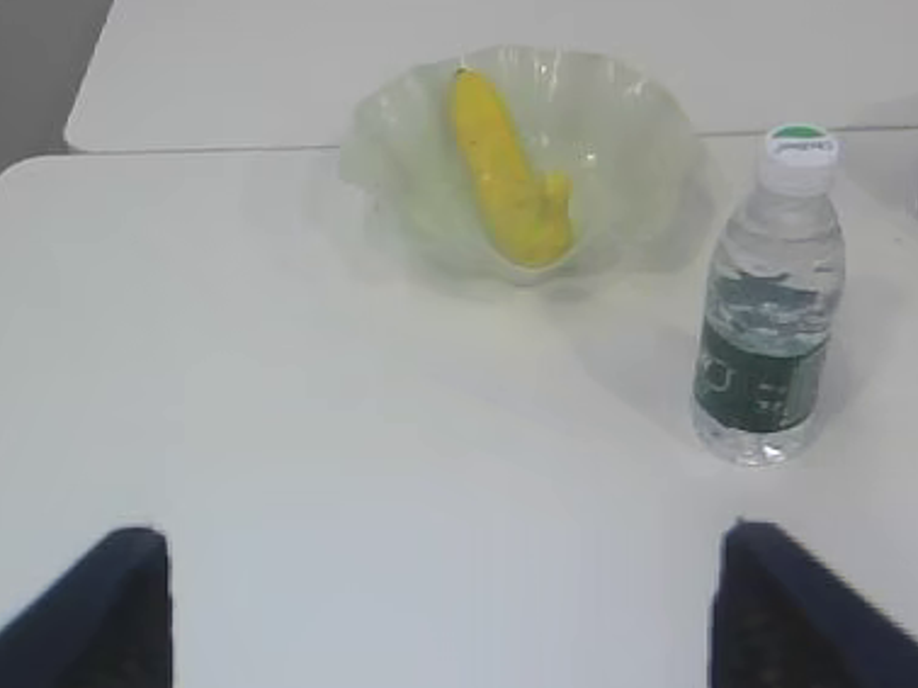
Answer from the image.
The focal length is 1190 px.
Q1. How wide should I open the fingers to get around the bottle @ (775,273) (millimetres)? No need to be exact.
A1. 56

Q2. What distance separates the bottle @ (775,273) from the banana @ (523,202) (millimetres)? No need to be exact.
A2. 194

